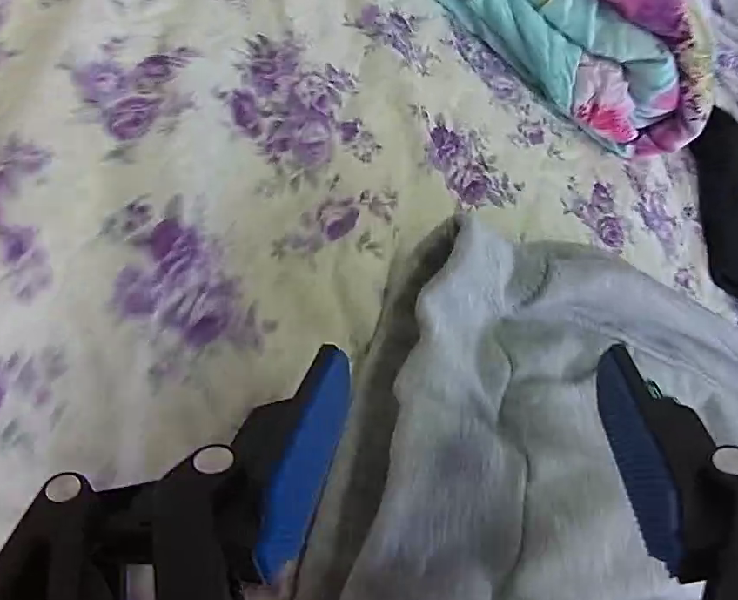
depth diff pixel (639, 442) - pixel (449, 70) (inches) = -8
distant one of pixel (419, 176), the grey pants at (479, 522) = pixel (419, 176)
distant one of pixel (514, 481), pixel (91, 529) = pixel (514, 481)
